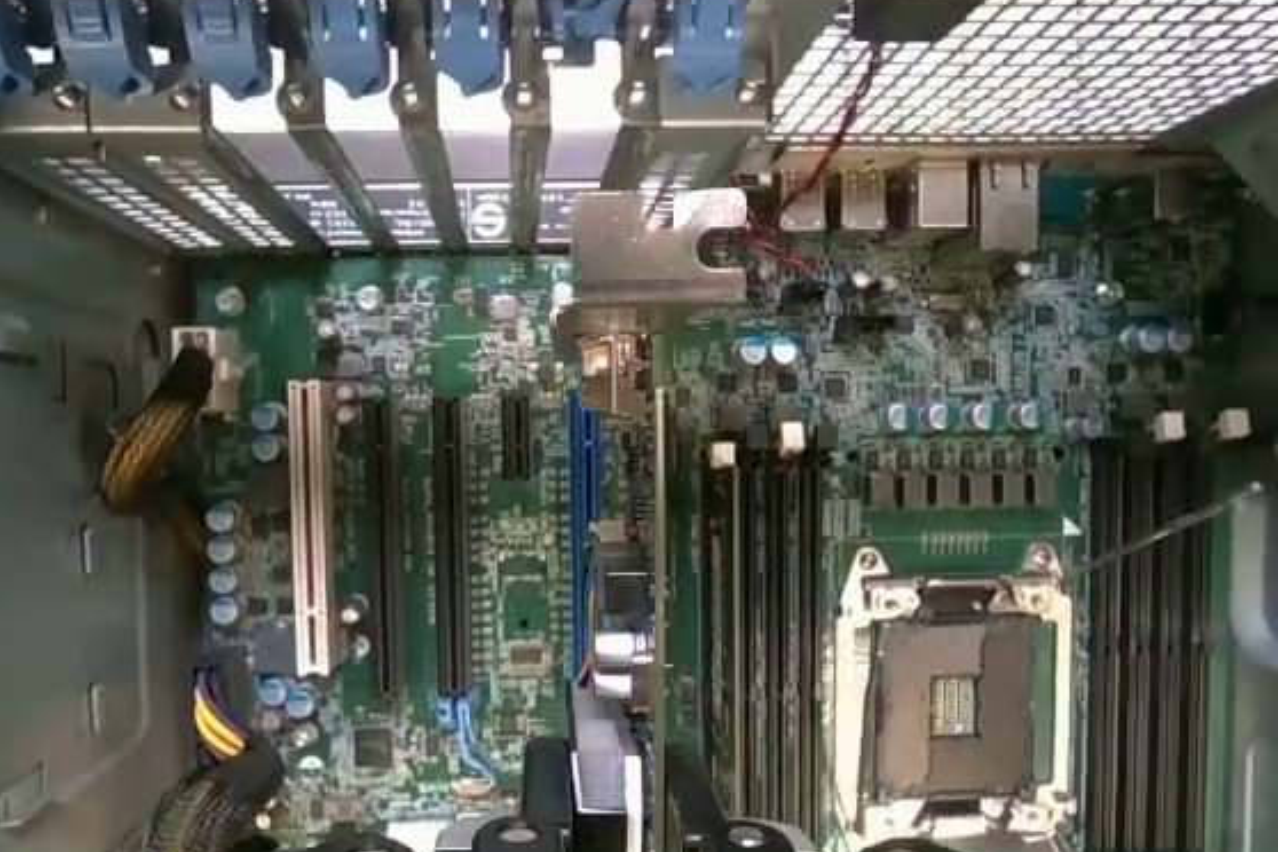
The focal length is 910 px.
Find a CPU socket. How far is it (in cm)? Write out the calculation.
Location: (953, 665)
Opposite edges: (949, 578), (956, 837)
Size in pixels = sqrt((956 - 949)^2 + (837 - 578)^2) = 259 px
Real size: about 8.0 cm
Distance from the camera = focal length * real size / size in pixels = 910 * 8.0 / 259 = 28.1 cm
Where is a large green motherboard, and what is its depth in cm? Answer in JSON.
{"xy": [960, 383], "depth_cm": 27.7}
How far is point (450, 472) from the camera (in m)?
0.268
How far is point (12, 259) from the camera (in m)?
0.185
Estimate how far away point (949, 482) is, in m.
0.272
